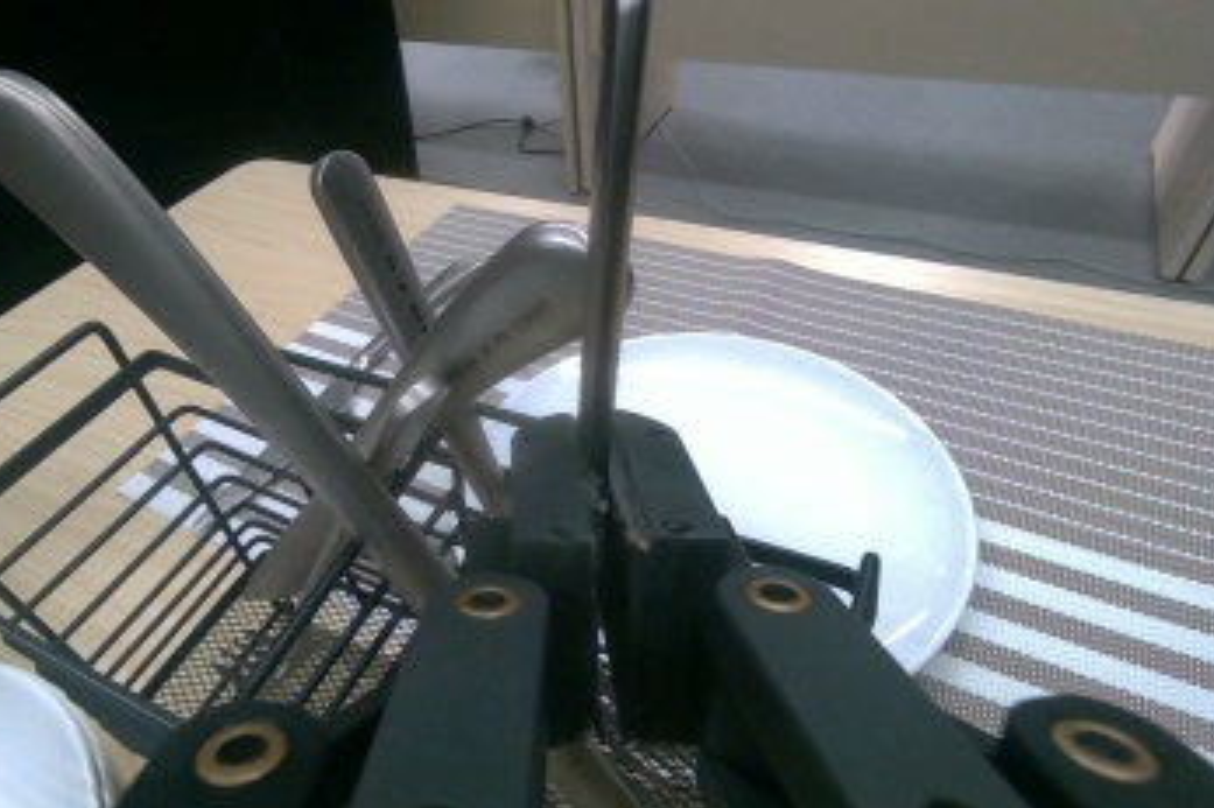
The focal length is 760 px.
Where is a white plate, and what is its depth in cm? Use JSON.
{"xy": [823, 463], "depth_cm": 32.5}
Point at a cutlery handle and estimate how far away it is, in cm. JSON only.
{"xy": [29, 141], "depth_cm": 10.0}
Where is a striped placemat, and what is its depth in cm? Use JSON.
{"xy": [1086, 417], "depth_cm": 33.5}
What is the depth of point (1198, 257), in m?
1.357
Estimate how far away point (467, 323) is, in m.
0.118
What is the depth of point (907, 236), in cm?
159.0
